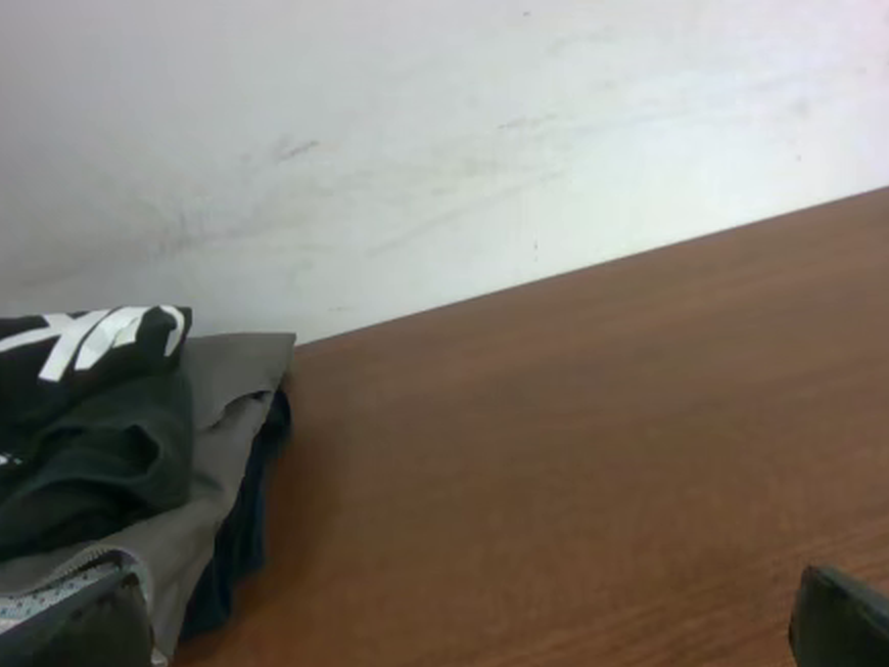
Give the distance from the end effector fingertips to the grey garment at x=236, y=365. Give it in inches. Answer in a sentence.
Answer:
Measured at the fingertips, my distance to the grey garment at x=236, y=365 is 14.4 inches.
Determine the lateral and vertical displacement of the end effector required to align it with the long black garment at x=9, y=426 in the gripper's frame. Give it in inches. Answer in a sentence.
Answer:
To line the gripper up with the long black garment at x=9, y=426 in its own frame, it should move 9.9 inches to the left and 4.4 inches down.
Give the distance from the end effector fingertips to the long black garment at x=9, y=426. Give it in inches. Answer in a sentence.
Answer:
Measured at the fingertips, my distance to the long black garment at x=9, y=426 is 14.2 inches.
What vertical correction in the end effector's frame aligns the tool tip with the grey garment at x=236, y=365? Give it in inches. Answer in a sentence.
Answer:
The up/down offset of the grey garment at x=236, y=365 from the tool axis, in gripper coordinates, is 4.4 inches down.
